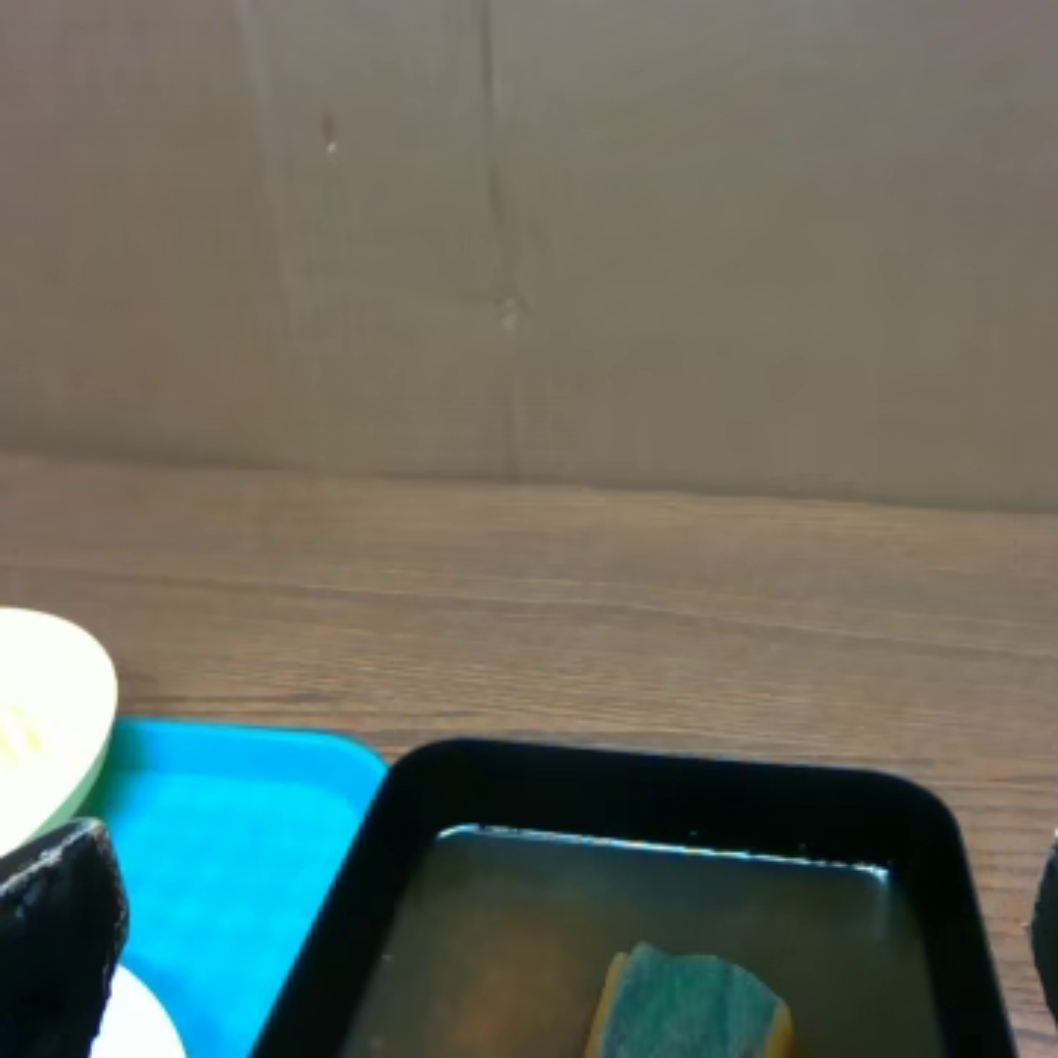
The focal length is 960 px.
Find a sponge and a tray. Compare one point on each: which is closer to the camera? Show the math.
Sponge: pixel (689, 1009), depth ~ 26.8 cm
Tray: pixel (545, 853), depth ~ 34.1 cm
Depths: 26.8 < 34.1
Answer: sponge
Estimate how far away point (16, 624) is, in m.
0.413
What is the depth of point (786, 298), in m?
0.554
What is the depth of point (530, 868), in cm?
33.5
